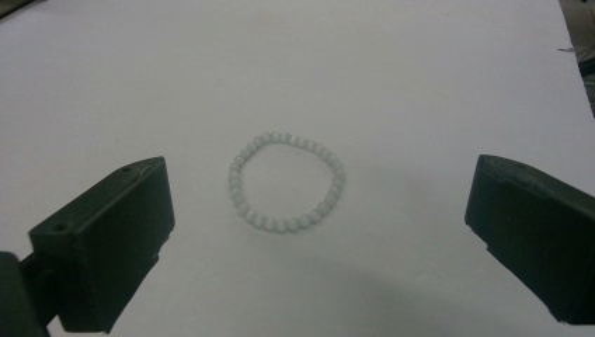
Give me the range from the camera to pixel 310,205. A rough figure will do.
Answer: about 6 in
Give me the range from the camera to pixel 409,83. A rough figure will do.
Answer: about 9 in
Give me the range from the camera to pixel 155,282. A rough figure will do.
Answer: about 6 in
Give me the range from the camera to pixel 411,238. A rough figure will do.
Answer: about 6 in
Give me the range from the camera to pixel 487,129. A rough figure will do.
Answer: about 7 in
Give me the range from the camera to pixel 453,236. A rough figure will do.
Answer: about 6 in
